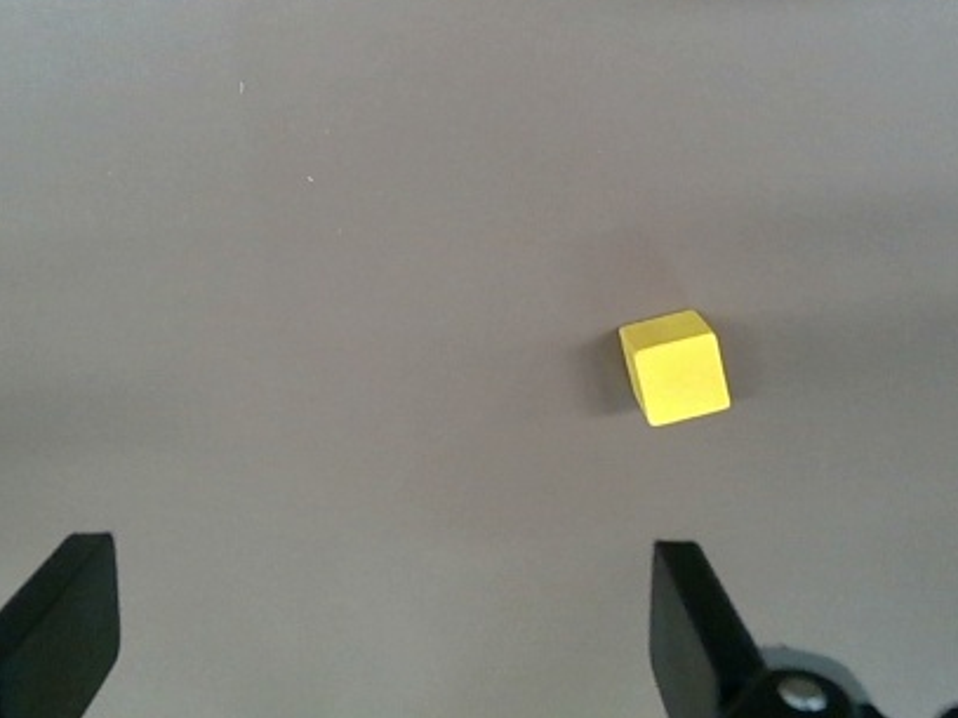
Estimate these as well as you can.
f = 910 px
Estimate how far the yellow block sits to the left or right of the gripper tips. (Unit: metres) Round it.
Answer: 0.14 meters to the right
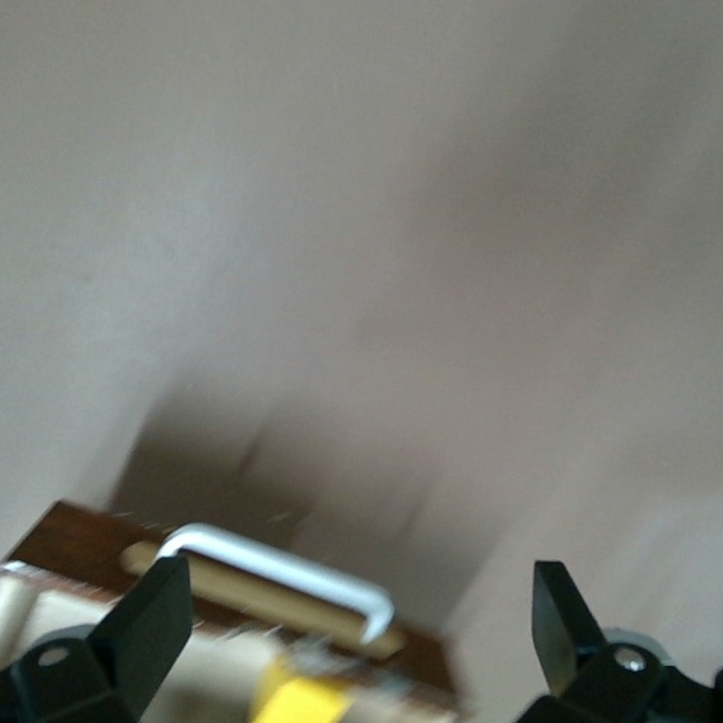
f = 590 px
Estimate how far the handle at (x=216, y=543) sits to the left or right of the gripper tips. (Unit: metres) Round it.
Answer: 0.12 meters to the left
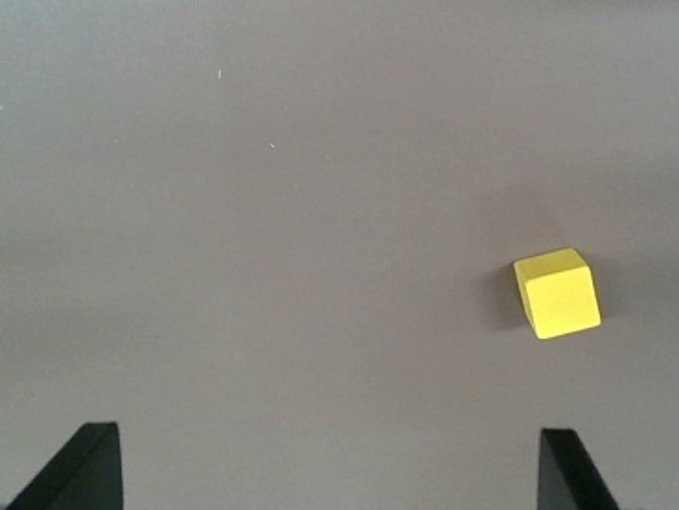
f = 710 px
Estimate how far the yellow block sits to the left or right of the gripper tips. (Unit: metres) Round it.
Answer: 0.14 meters to the right
